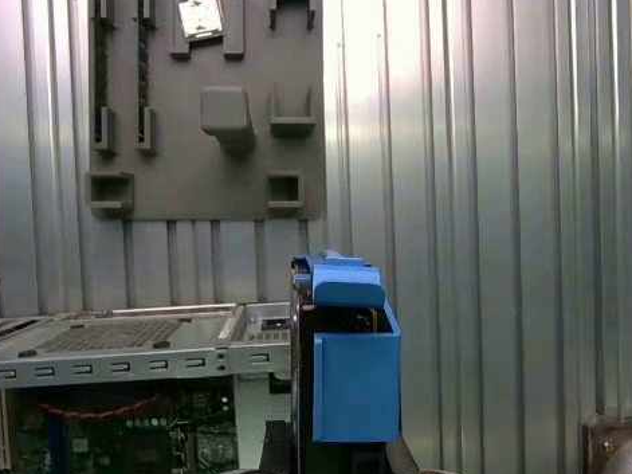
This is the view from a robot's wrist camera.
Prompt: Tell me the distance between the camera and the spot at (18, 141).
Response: 469 mm.

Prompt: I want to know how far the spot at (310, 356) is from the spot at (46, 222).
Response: 428 mm.

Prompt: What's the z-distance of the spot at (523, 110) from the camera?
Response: 500 mm.

